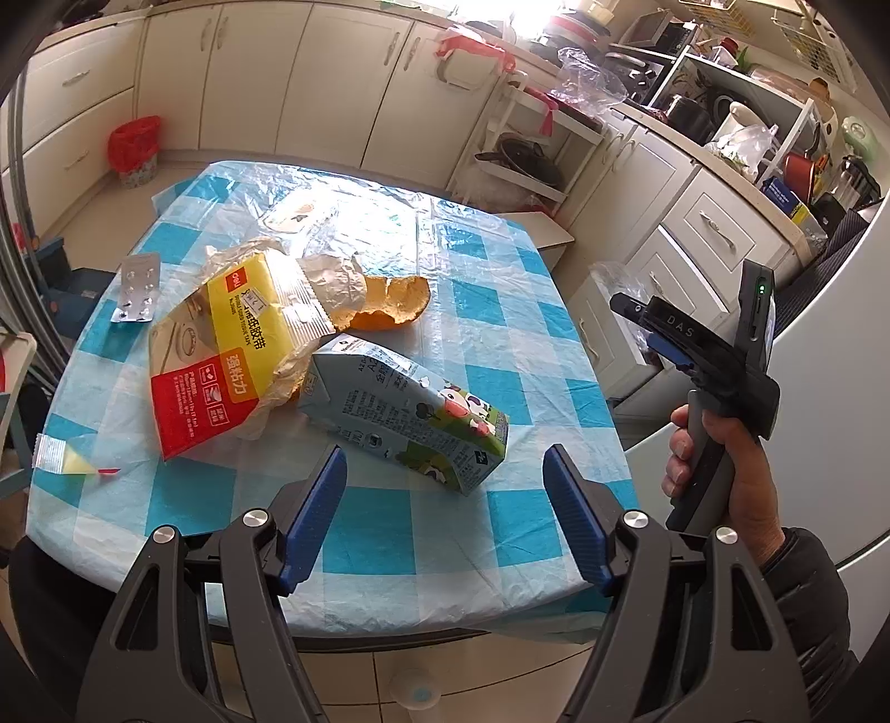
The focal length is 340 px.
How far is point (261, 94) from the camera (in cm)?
84.9
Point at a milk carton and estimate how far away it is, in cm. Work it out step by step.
Pixel: (406, 415)
Edge pixels: (309, 363), (499, 466)
Span in the image = sqrt((499 - 309)^2 + (466 - 363)^2) = 216 px
Physical span: about 12.3 cm
Distance from the camera = focal length * physical span / span in the image = 340 * 12.3 / 216 = 19.4 cm
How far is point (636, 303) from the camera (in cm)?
24.7
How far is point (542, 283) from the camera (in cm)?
43.0
